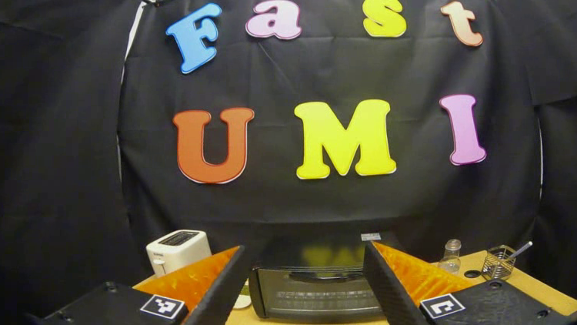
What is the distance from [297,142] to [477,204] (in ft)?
2.332

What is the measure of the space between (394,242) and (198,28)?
1.124 m

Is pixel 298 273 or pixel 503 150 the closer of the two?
pixel 298 273

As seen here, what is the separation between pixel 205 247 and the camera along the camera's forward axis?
73.0 centimetres

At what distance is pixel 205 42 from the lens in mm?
863

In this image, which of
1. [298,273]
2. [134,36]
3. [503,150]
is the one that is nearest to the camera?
[298,273]

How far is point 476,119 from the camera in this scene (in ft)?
2.248

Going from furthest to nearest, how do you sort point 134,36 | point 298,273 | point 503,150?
point 134,36 > point 503,150 > point 298,273

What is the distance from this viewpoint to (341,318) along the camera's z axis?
432mm

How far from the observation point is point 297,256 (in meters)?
0.498

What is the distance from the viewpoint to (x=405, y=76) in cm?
76.7

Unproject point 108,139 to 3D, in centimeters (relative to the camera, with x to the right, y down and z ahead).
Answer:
(-68.6, -8.0, 74.3)

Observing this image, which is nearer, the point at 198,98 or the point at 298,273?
the point at 298,273

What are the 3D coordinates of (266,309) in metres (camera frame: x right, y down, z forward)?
(-0.055, 0.368, 0.448)

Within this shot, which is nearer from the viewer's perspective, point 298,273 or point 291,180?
point 298,273

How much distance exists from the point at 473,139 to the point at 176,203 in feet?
3.686

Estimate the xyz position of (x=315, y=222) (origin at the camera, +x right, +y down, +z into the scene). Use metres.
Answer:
(0.086, 0.230, 0.805)

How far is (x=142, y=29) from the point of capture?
820 millimetres

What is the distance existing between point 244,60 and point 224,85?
13.1 cm

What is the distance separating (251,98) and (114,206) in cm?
70.9

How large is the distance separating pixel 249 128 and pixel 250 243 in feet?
1.515

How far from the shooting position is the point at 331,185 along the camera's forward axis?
0.807 m

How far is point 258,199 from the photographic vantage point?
83.2 cm
